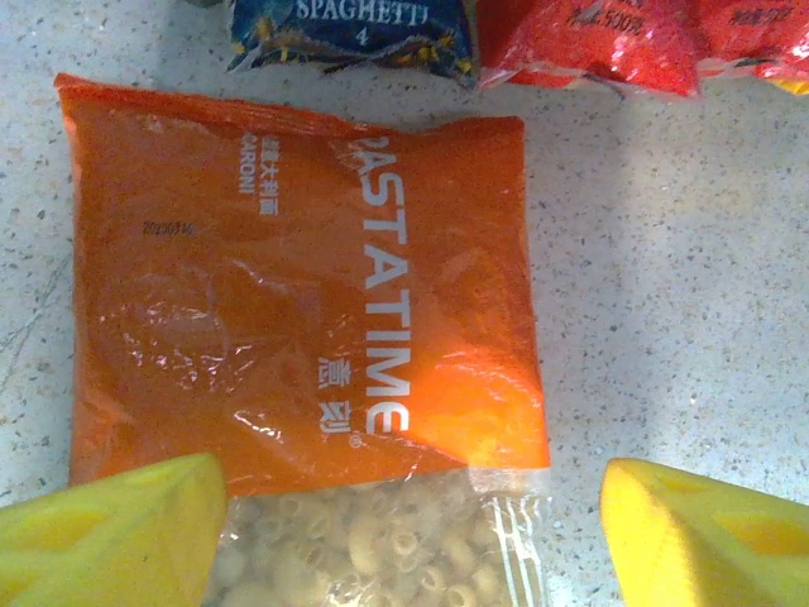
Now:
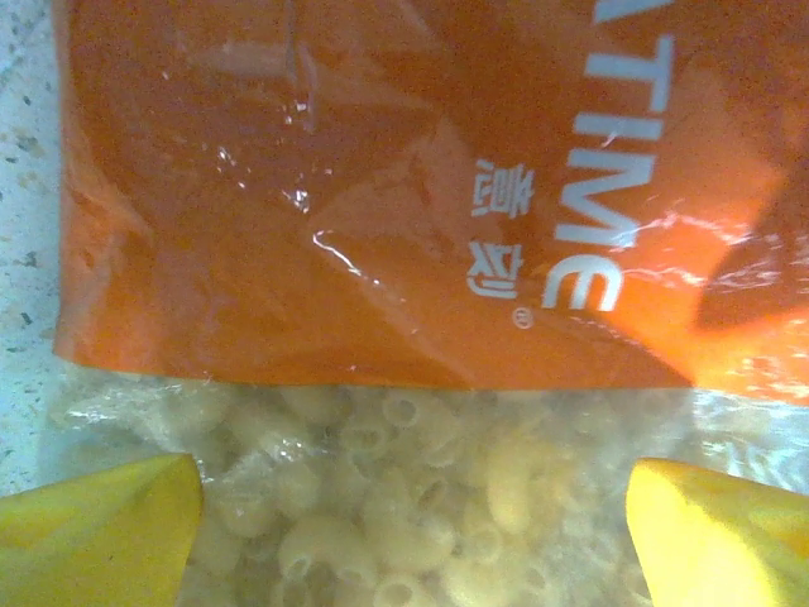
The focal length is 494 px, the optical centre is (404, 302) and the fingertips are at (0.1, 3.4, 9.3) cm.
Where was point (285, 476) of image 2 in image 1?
[222, 557]
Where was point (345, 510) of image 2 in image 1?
[261, 573]
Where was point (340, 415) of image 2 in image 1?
[253, 514]
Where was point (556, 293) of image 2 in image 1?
[373, 424]
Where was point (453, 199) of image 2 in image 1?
[307, 381]
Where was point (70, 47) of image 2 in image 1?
[87, 324]
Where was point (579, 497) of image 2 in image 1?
[408, 546]
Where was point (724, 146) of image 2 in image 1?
[447, 337]
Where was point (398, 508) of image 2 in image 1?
[294, 568]
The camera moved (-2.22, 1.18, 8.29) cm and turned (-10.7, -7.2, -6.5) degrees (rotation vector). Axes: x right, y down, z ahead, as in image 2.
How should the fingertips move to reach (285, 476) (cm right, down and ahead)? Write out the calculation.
Match in image 1: (222, 557)
Lens distortion: too large to triangulate
Depth ~ 9.8 cm
Right of the camera = (x - centre x) * depth / focal length = (285 - 404) * 9.8 / 494 = -2.4 cm
Down from the camera = (y - centre y) * depth / focal length = (476 - 302) * 9.8 / 494 = 3.5 cm
Offset = (right, down, depth) - fingertips = (-2.4, 3.5, 9.8) - (0.1, 3.4, 9.3) = (-2.5, 0.1, 0.5) cm
Is that point where the fingertips would close? maybe
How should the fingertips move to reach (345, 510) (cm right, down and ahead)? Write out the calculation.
Match in image 1: (261, 573)
Lens distortion: small
Without the rotation = (261, 573) rotated by (10.7, 7.2, 6.5) degrees = (313, 445)
Parallax in y = 445 - 510 = -65 px
Pixels from centre = 445 - 302 = 143 px
Depth = (focal length * move down - pixels from centre * move ahead) / parallax = (494 * 1.18 - 143 * 8.29) / (-65) = (582.92 - 1185.47) / (-65) = -602.55 / (-65) = 9.3 cm
Right of the camera = (x - centre x) * depth / focal length = (345 - 404) * 9.3 / 494 = -1.1 cm
Down from the camera = (y - centre y) * depth / focal length = (510 - 302) * 9.3 / 494 = 3.9 cm
Offset = (right, down, depth) - fingertips = (-1.1, 3.9, 9.3) - (0.1, 3.4, 9.3) = (-1.2, 0.5, 0.0) cm
Is that point where the fingertips would close? yes
